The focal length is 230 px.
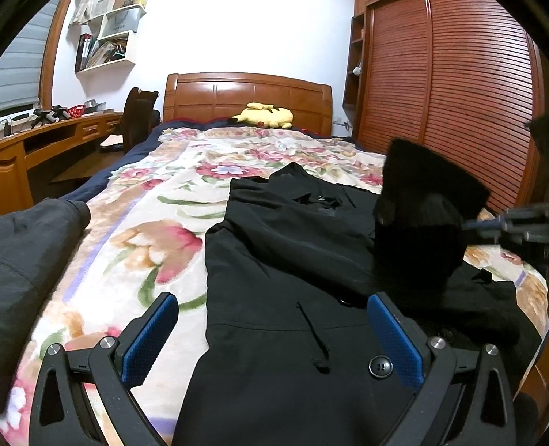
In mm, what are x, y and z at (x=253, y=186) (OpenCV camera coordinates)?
(-41, -73, 444)

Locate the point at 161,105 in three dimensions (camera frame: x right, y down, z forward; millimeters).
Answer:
(-918, -974, 1497)

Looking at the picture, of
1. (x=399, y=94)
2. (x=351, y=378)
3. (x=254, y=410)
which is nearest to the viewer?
(x=254, y=410)

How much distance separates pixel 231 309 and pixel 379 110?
1648mm

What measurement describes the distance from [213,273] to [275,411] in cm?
17.2

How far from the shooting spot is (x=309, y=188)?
55.5 cm

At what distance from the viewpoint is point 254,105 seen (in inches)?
60.57

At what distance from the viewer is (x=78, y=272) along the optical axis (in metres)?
0.217

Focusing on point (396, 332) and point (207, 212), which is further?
point (207, 212)

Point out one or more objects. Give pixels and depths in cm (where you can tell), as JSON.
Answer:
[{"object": "wooden headboard", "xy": [248, 96], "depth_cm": 160.3}, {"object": "black coat", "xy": [296, 250], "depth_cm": 27.6}, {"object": "yellow plush toy", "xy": [265, 114], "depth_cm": 154.0}, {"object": "raised sleeve", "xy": [420, 235]}, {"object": "wooden desk", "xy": [40, 140]}, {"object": "button", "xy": [380, 367], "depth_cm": 15.4}]

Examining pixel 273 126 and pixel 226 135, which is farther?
pixel 273 126

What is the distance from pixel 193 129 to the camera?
1.365m

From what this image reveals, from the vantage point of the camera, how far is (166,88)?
143.2cm

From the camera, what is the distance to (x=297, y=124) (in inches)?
68.74

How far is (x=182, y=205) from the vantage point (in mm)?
421

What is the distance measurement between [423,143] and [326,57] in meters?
1.251

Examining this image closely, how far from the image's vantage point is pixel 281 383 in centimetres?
14.5

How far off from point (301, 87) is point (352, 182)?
1411 millimetres
